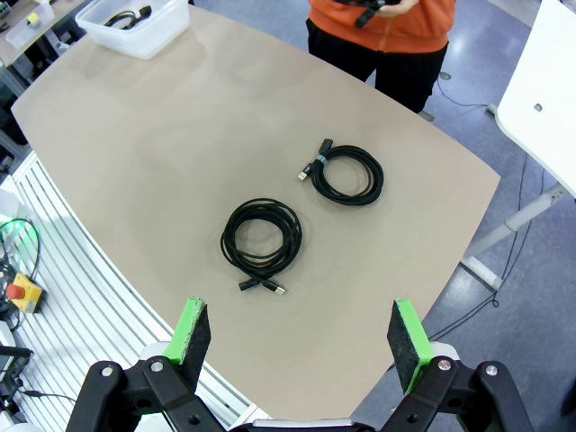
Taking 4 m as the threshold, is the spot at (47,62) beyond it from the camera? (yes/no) No
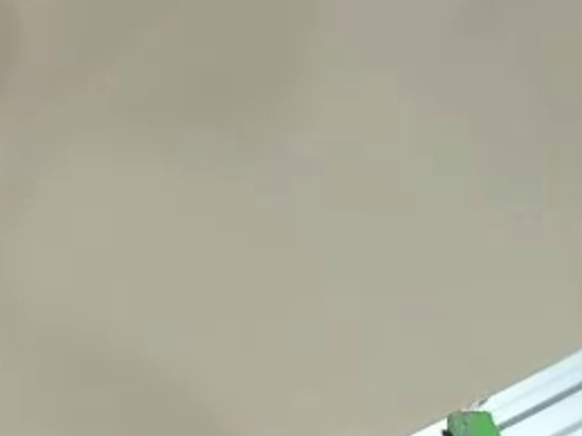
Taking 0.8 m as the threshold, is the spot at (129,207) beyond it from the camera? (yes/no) No
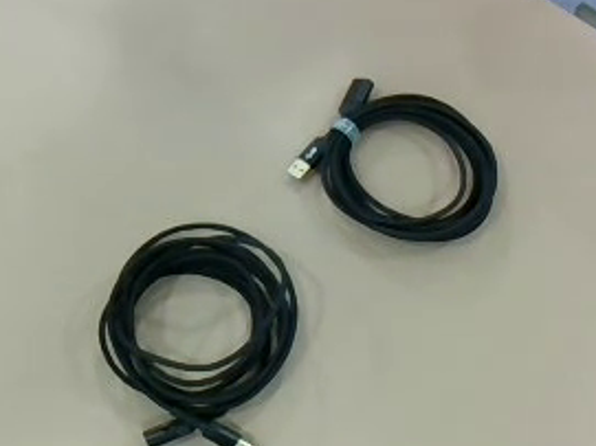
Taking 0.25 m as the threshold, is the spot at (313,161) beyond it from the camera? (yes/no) Yes
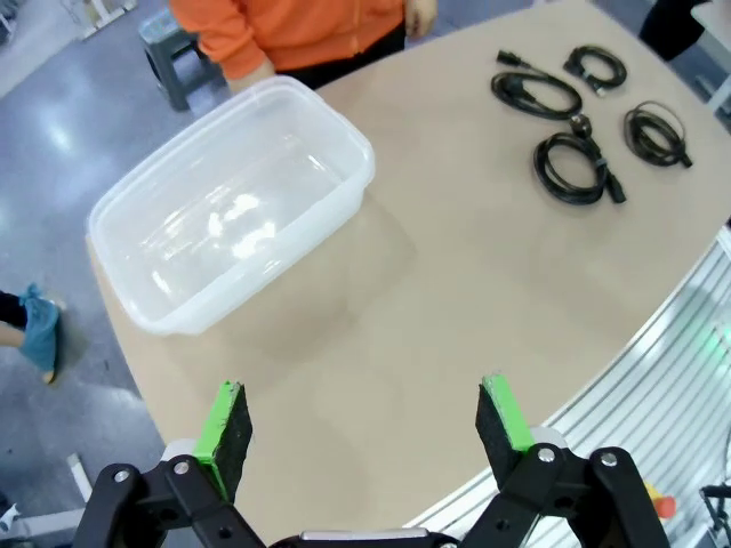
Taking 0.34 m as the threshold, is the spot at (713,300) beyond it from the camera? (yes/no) Yes
